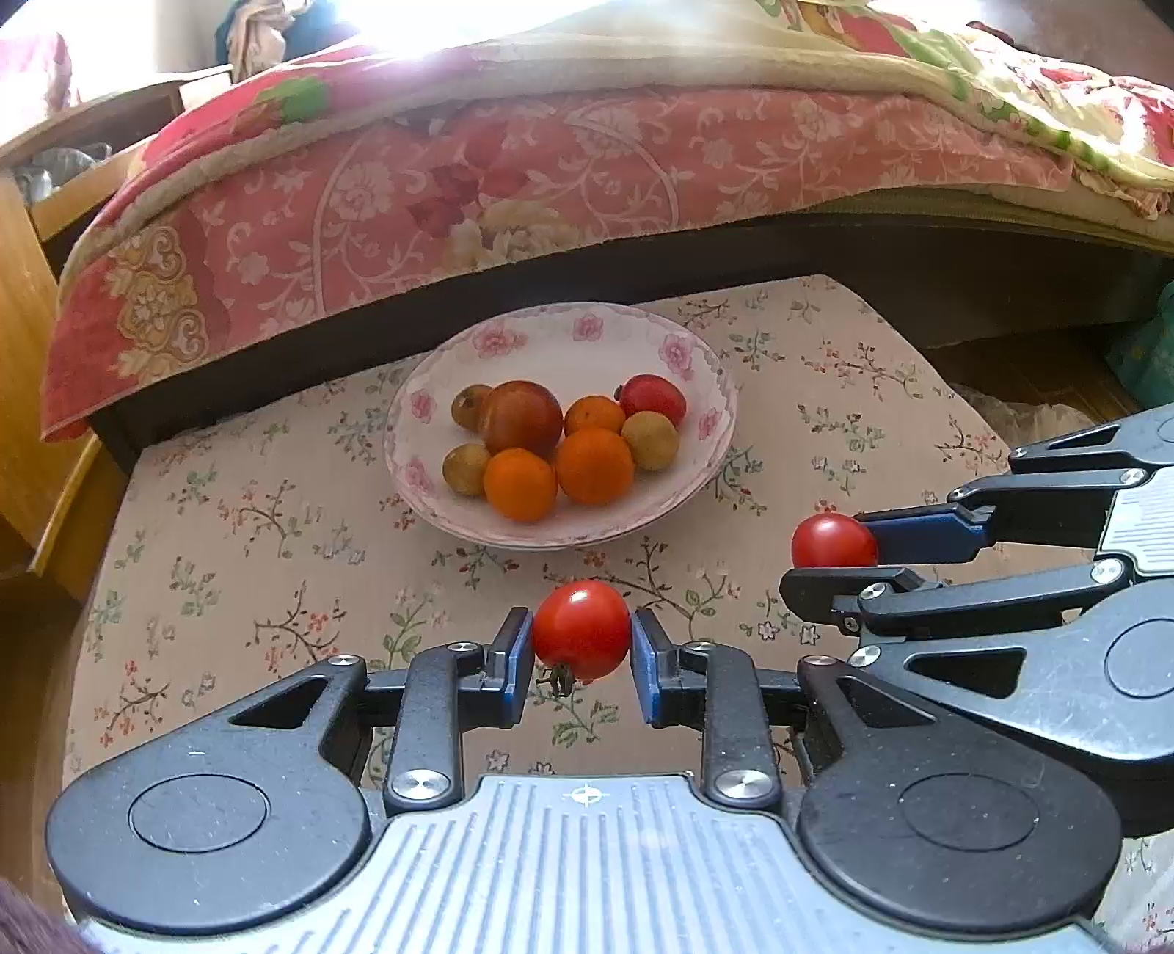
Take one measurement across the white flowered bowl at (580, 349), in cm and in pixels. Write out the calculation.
Actual span ≈ 17.6 cm
Opposite edges: (384, 449), (735, 403)
Span in the image = sqrt((735 - 384)^2 + (449 - 403)^2) = 354 px
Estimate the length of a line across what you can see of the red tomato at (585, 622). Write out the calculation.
Actual span ≈ 2.4 cm
Opposite edges: (567, 665), (603, 583)
Span in the image = sqrt((603 - 567)^2 + (665 - 583)^2) = 90 px
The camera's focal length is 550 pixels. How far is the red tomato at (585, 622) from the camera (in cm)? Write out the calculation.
Distance from the camera = focal length * actual span / span in the image = 550 * 2.4 / 90 = 14.7 cm
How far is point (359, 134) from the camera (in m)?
0.275
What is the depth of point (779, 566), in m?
0.239
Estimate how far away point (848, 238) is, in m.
0.376
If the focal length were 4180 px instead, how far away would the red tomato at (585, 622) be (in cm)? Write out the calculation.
Distance from the camera = focal length * actual span / span in the image = 4180 * 2.4 / 90 = 111.5 cm
